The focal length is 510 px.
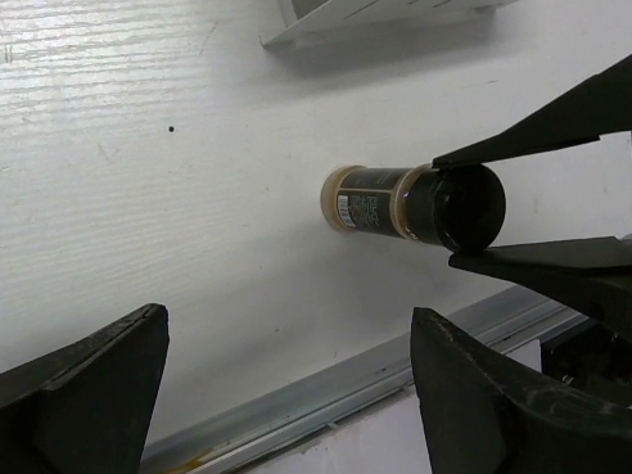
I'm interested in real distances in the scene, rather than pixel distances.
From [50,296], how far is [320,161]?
16.3cm

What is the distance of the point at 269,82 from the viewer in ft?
0.932

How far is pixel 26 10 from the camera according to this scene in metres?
0.224

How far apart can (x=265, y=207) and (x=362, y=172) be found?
2.29 inches

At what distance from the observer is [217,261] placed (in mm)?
276

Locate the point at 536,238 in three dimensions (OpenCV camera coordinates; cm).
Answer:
(17.6, 0.1, 40.7)

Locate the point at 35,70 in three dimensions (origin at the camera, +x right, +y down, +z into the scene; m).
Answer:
(-0.127, -0.076, 0.227)

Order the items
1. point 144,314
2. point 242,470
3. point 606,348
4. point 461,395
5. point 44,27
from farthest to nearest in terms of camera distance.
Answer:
point 606,348, point 242,470, point 44,27, point 144,314, point 461,395

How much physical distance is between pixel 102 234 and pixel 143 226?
0.020 m

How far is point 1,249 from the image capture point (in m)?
0.225

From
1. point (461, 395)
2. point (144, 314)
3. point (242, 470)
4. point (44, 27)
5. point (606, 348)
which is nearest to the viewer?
point (461, 395)

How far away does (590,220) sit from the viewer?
44.0 cm

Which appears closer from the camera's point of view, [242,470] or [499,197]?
[499,197]

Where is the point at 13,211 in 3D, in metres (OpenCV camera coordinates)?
(-0.138, -0.012, 0.226)

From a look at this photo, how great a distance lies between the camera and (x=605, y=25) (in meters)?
0.429

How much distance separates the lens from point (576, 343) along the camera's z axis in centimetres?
43.1

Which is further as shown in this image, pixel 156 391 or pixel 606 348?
pixel 606 348

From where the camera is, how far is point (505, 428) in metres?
0.078

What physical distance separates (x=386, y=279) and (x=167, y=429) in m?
0.163

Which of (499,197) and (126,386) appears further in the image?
(499,197)

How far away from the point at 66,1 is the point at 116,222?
10.4cm

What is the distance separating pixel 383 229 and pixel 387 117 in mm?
94

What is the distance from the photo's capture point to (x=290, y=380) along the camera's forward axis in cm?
30.4
